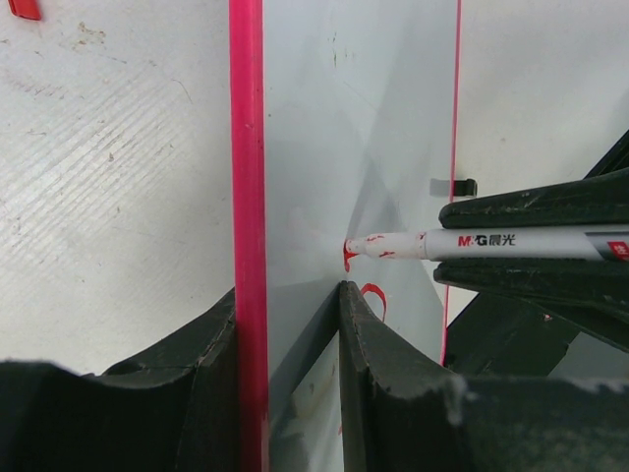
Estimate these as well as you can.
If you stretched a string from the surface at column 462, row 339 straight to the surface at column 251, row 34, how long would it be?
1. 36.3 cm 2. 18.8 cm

1

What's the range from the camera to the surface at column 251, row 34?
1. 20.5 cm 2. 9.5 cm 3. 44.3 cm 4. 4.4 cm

2

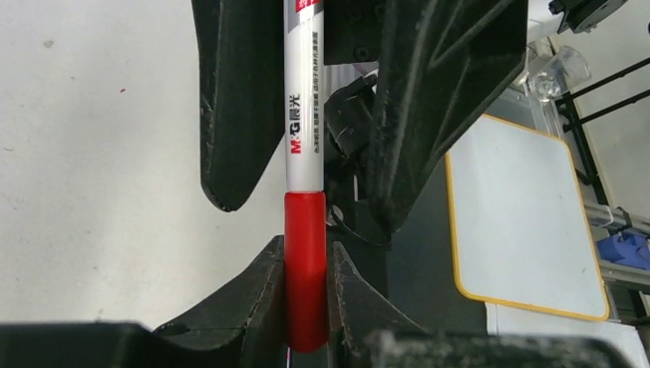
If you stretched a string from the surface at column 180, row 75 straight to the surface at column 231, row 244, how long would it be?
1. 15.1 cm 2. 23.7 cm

2

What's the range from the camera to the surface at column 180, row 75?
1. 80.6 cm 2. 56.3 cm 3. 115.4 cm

2

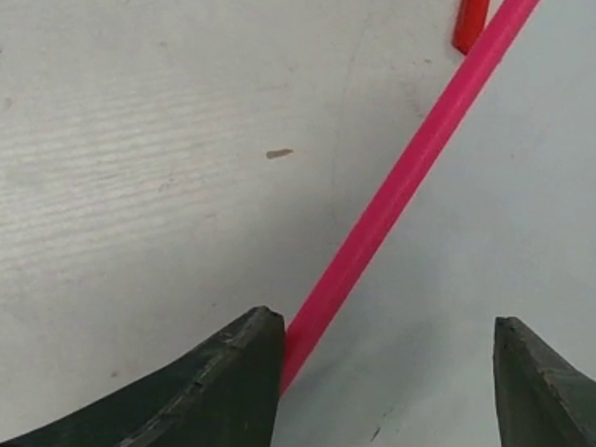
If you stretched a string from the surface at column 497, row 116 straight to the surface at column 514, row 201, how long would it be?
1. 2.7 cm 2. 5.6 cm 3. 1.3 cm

1

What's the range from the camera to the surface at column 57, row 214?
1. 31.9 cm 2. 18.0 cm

1

